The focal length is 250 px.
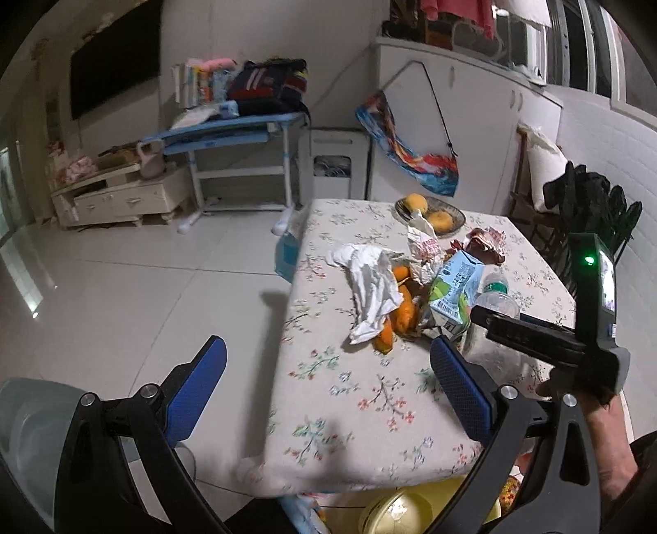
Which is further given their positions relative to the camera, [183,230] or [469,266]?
[183,230]

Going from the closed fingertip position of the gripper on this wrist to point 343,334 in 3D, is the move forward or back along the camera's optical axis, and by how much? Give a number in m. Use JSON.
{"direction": "forward", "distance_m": 0.138}

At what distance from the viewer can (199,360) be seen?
0.277 feet

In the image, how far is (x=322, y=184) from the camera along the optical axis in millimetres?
1303

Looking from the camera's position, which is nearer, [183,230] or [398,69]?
[398,69]

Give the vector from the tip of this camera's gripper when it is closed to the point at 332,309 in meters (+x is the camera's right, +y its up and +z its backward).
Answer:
(0.007, -0.015, -0.167)

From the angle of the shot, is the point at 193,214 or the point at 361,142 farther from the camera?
the point at 193,214

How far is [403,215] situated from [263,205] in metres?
1.155

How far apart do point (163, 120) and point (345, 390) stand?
1904mm

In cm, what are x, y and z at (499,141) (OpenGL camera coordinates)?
(95.2, 69.8, -103.3)

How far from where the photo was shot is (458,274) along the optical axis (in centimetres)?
27.5

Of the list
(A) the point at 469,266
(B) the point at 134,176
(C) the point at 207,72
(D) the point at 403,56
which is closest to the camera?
(A) the point at 469,266

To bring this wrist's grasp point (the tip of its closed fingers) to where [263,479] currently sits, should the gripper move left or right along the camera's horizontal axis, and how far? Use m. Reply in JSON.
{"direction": "left", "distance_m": 0.053}

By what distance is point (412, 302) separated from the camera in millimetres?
291

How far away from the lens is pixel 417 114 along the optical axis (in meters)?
1.023

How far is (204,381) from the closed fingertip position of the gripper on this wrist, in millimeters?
67

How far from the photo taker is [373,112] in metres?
1.014

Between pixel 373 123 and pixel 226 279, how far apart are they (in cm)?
96.9

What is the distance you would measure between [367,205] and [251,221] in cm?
99.4

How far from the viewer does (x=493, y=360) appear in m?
0.233

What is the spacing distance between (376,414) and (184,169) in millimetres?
1613

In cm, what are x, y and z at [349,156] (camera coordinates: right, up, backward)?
(11.5, 56.4, -120.6)

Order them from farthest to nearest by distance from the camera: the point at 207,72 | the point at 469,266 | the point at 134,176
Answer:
the point at 134,176, the point at 207,72, the point at 469,266

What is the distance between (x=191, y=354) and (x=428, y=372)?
73.0 centimetres

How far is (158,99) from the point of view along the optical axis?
1148mm

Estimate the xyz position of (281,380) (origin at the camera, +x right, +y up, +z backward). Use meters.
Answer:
(-0.044, -0.107, -0.220)

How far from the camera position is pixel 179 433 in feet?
0.195
